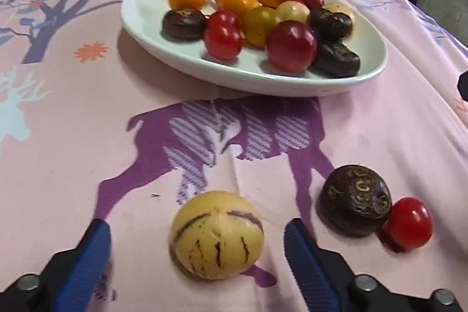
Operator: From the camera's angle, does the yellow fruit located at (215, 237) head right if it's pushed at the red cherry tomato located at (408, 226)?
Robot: yes
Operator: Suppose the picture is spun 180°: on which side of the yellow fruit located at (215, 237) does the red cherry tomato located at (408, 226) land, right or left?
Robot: left
